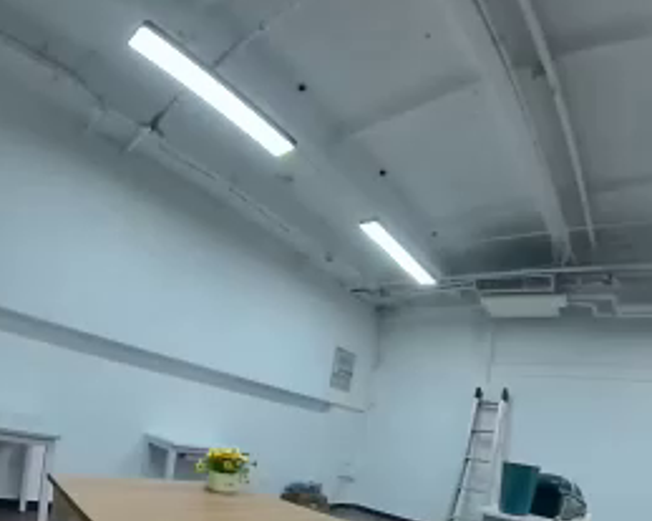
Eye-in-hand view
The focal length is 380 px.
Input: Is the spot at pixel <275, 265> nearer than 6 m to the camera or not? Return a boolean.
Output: true
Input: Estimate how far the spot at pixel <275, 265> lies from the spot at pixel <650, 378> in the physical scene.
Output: around 4.39 m
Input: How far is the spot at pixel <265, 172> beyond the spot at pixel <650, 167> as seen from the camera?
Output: around 1.17 m
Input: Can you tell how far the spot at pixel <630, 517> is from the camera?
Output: around 2.42 m
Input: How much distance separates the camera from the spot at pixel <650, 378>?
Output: around 3.08 m
